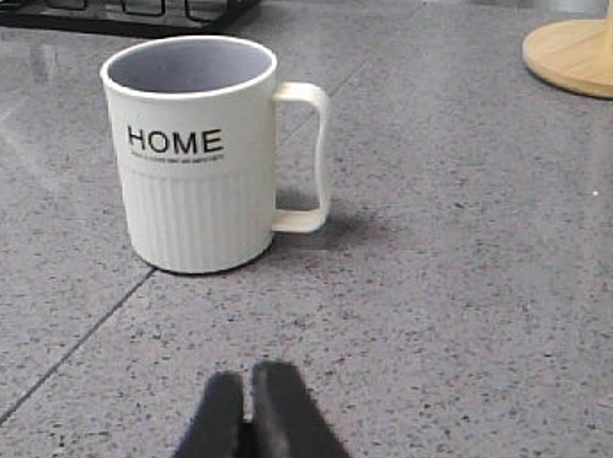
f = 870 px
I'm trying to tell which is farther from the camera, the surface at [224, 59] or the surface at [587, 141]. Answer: the surface at [587, 141]
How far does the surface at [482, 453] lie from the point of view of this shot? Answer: 327 mm
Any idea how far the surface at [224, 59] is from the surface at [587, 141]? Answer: 241 mm
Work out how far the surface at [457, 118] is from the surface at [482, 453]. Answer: 298 mm
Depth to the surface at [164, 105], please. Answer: 374 mm
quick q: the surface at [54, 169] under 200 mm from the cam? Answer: no
